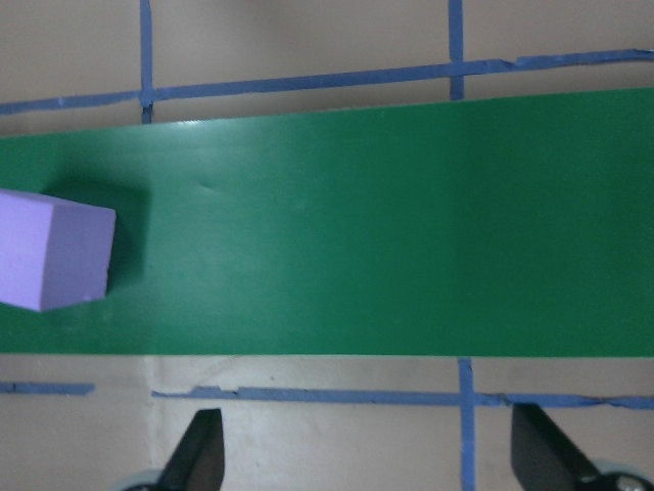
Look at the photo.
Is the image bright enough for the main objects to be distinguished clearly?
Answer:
Yes, it is adequately lit.
Report the depth value at the surface at (153, 213).
Answer:
31.1 centimetres
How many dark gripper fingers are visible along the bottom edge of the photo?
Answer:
Two dark gripper fingers are visible along the bottom edge.
Depth of the purple block at (51, 251) from the viewer?
Answer:
26.9 centimetres
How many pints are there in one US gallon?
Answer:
Eight pints.
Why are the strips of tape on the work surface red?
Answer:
The strips of tape are not red; they are blue.
How far back from the lens is the surface at (625, 149)?
Answer:
26.4 centimetres
Could you check which is nearer to the camera, the surface at (329, 310) or the surface at (550, 432)?
Answer:
the surface at (550, 432)
